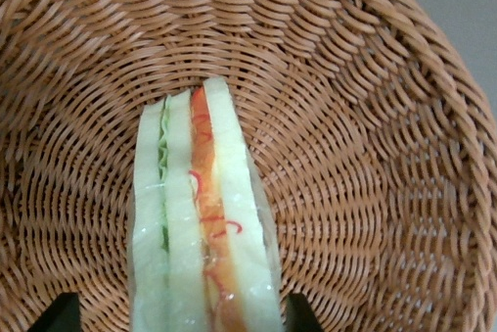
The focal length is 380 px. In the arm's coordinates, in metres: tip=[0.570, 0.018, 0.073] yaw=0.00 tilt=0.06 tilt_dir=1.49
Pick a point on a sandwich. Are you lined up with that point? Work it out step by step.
Sandwich: at (203, 264)
Spot straight below the gripper: (185, 302)
Gap right in the picture ≈ 0.008 m
Gap up in the picture ≈ 0.027 m
Picture right, in the arm's axes = (cos(yaw), sin(yaw)) = (cos(0.00), sin(0.00)) = (1.000, 0.000)
Picture up, in the arm's axes = (-sin(yaw), cos(yaw)) = (0.000, 1.000)
Move = gap right × picture right + gap up × picture up = 0.008 × (1.000, 0.000) + 0.027 × (0.000, 1.000) = (0.008, 0.027) m
Goal = tip + move = (0.570, 0.018) + (0.008, 0.027) = (0.578, 0.045) m
Length of the move = √(0.008² + 0.027²) = 0.028 m
Lined up (within 0.02 m)? 0.028 ≥ 0.02, so no
